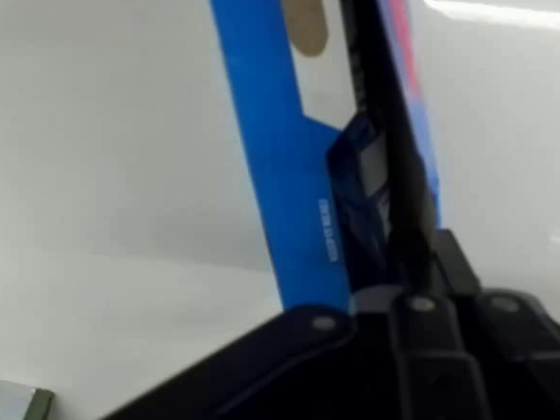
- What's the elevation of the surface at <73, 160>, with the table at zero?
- 0.000 meters.
